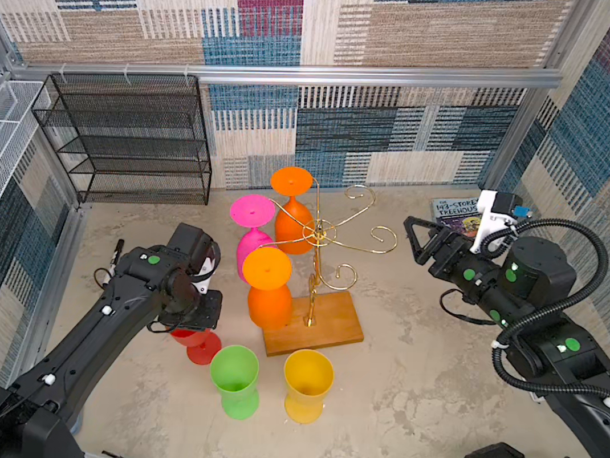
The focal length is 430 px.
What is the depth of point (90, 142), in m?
1.12
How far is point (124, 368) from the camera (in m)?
0.92
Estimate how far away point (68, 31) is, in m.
0.90
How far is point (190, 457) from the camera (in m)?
0.80
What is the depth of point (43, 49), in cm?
93.1
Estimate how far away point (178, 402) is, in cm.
86.7
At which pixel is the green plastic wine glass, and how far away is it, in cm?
(235, 369), 79.3 cm
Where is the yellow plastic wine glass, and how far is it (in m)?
(309, 373), 0.792 m
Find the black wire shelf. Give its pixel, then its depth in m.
(122, 139), 1.125 m
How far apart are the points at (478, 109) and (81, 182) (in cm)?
107.5
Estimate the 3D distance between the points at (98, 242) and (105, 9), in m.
0.55
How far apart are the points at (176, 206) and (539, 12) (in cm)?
95.7
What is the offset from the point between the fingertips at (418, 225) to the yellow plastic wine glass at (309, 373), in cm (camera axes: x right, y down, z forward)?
-16.3, 27.0, 10.5
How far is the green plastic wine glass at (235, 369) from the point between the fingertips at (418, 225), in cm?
41.1
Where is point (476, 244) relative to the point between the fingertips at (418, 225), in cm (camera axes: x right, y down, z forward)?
4.5, 2.8, -9.8
